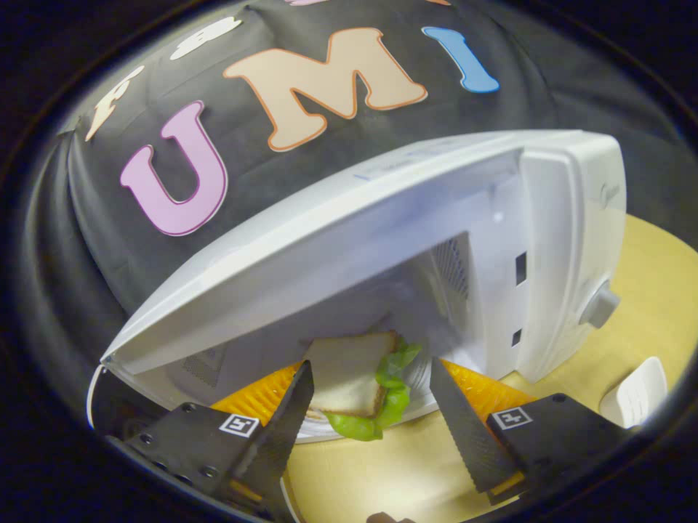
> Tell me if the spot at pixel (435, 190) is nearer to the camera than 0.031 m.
no
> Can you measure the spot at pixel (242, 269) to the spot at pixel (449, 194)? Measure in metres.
Approximately 0.082 m.
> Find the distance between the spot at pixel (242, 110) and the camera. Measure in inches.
I'd estimate 12.7 in.
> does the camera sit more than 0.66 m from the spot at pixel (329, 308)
no
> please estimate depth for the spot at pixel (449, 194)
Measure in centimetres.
About 7.6 cm.
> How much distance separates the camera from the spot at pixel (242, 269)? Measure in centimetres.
Roughly 7.7 cm from the viewpoint.
